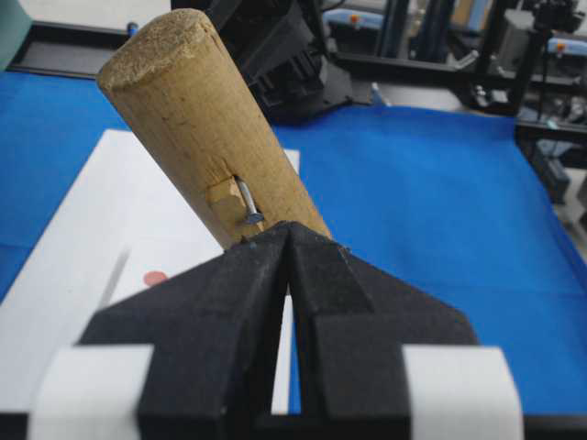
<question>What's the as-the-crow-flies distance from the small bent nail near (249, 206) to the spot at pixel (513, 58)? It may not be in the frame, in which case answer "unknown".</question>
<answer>108.8 inches</answer>
